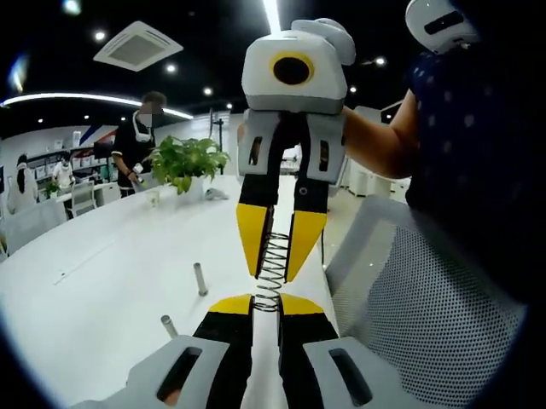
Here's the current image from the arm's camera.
measured depth of the spot at x=232, y=60 - 92.3 inches.
distance from camera to the potted plant @ x=183, y=162 - 27.5 inches.
the spot at x=128, y=281 z-depth - 9.9 inches.
depth order the spot at x=381, y=300 vs the spot at x=170, y=352 - farther - The spot at x=381, y=300.
the spot at x=172, y=146 camera depth - 26.5 inches.
distance camera to the spot at x=242, y=164 - 5.0 inches.
